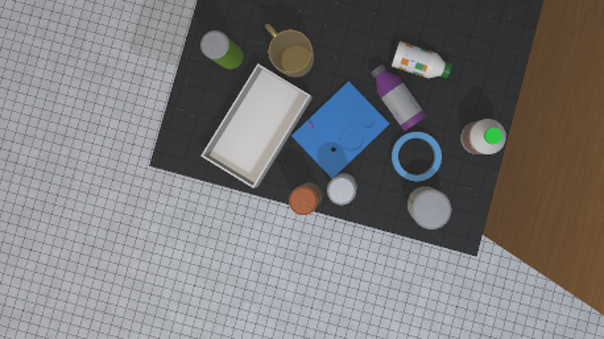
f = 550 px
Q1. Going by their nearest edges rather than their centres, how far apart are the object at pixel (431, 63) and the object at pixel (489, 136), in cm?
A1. Approximately 10.4 cm

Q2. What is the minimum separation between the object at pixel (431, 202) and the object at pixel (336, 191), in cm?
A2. Approximately 10.8 cm

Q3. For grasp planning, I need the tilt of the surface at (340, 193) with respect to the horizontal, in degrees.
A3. Approximately 0 degrees

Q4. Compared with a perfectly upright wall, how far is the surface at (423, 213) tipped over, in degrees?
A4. Approximately 89 degrees

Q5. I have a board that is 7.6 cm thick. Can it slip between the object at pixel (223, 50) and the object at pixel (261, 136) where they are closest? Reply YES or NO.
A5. NO

